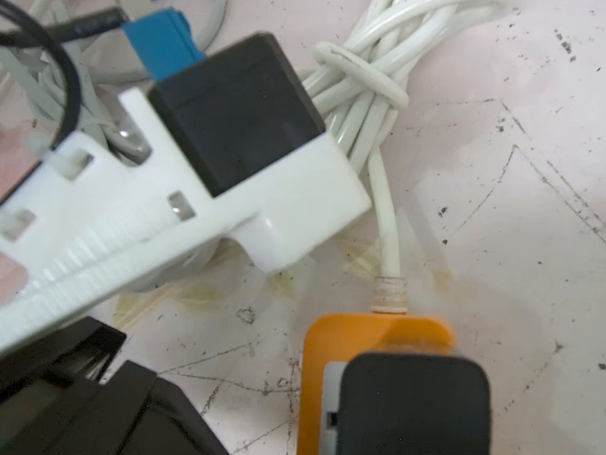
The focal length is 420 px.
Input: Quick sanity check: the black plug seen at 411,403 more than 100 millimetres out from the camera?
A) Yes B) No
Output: B) No
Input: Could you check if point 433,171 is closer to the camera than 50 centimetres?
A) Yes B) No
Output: A) Yes
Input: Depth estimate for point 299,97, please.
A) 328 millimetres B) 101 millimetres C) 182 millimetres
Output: B) 101 millimetres
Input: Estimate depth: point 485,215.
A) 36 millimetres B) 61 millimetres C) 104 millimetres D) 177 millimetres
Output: D) 177 millimetres
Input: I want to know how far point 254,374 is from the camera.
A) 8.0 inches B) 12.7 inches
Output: A) 8.0 inches
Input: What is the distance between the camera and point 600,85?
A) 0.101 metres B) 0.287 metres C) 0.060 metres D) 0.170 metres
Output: D) 0.170 metres
